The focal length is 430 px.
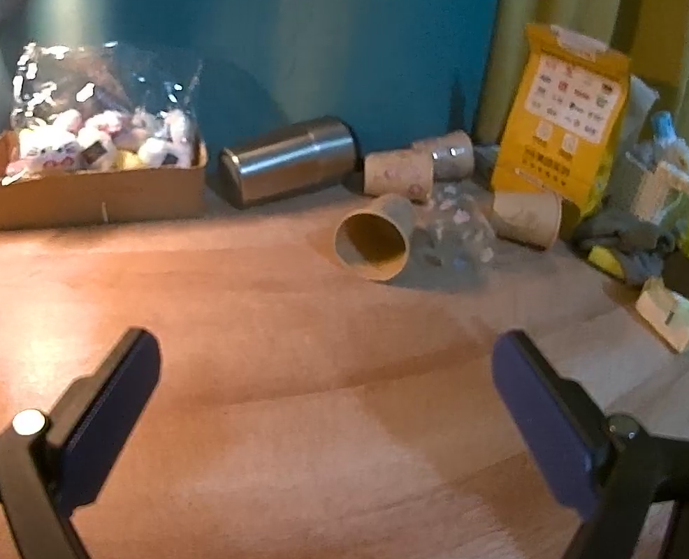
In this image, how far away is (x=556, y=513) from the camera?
0.243 metres

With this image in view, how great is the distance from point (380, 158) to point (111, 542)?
1.582 feet

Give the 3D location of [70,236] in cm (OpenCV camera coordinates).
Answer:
(-28.1, -3.5, 37.4)

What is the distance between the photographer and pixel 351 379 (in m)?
0.320

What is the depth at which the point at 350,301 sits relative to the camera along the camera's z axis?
0.387m

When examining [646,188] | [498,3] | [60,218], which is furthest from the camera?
[498,3]

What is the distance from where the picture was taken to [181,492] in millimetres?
225

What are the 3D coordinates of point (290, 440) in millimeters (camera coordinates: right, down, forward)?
(-34, 108, 270)

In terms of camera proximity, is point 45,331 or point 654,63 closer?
point 45,331

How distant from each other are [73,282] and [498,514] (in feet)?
1.274

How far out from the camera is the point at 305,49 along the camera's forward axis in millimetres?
476

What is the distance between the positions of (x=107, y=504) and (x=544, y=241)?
1.632 feet

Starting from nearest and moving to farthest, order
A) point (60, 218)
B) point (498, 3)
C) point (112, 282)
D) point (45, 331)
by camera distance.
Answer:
point (45, 331) → point (112, 282) → point (60, 218) → point (498, 3)

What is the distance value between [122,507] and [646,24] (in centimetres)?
93.7

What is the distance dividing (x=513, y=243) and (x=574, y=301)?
0.113 metres

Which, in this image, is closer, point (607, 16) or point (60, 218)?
point (60, 218)

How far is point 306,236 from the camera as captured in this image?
45.2cm

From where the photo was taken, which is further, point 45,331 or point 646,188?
point 646,188

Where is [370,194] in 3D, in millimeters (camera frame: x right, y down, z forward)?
(32, -107, 532)

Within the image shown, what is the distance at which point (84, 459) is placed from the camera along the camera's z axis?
7.0 centimetres

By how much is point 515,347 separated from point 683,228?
56.1 cm

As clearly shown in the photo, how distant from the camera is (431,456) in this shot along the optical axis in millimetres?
276

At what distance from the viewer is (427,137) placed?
0.606 metres
